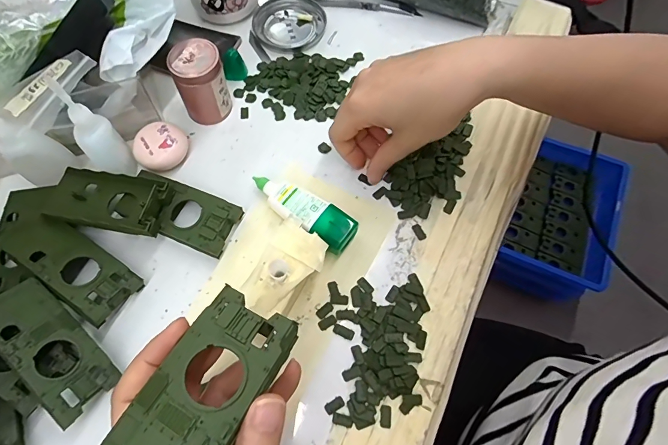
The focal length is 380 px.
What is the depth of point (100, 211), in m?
0.315
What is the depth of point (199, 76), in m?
0.334
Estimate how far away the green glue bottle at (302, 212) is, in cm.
31.9
